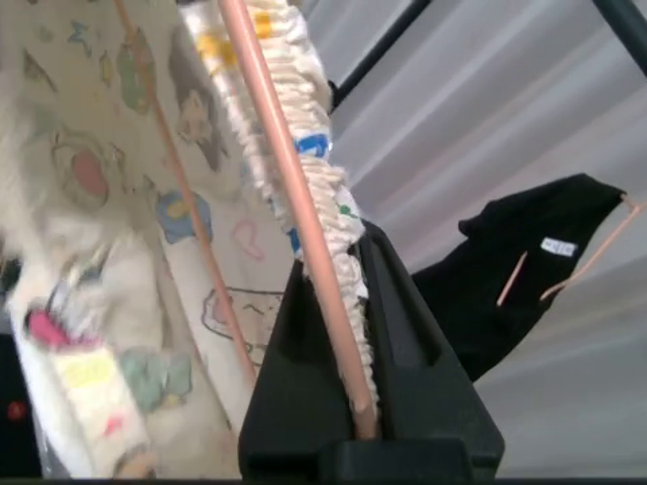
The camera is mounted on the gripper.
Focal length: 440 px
Query: the depth at point (624,146), in cm? Format: JSON
Result: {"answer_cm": 85.6}
Query: How far away from the viewer does point (503,256) sit, in cm? Format: JSON
Result: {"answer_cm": 56.1}
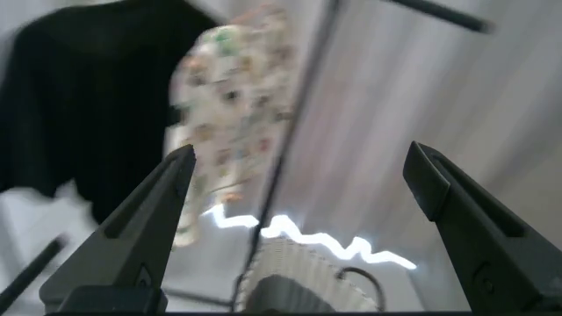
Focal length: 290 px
Query: the depth at point (554,135), in cm? Format: JSON
Result: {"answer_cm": 105.5}
Query: How far away from the viewer does point (241,247) sit, in cm? Format: JSON
Result: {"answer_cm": 127.3}
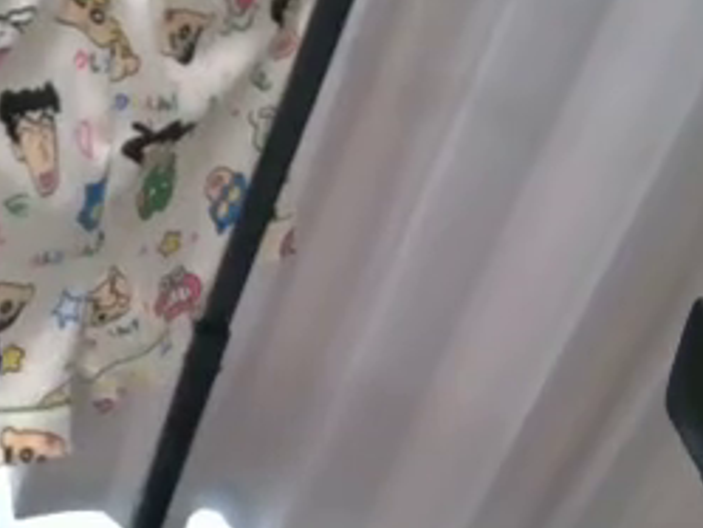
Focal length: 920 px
Query: the depth at point (467,69), in cm? Format: JSON
Result: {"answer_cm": 104.1}
Query: How far away from the viewer does point (611,376) sit, in cm? Format: JSON
Result: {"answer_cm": 124.4}
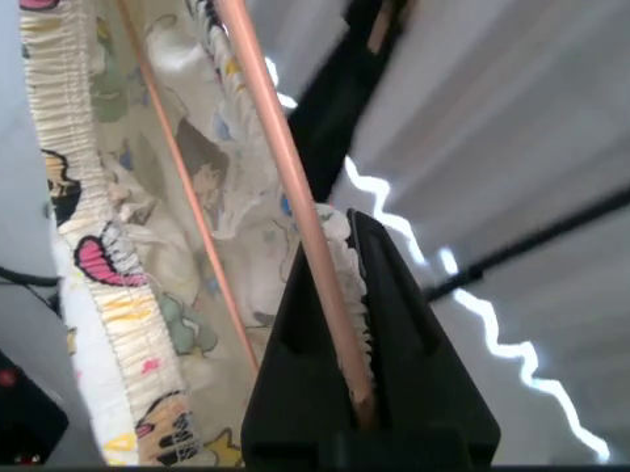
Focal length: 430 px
Query: the depth at point (562,446), in cm? Format: JSON
Result: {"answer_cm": 136.7}
Query: How far away from the viewer does point (587,399) sit, in cm? Format: JSON
Result: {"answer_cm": 120.0}
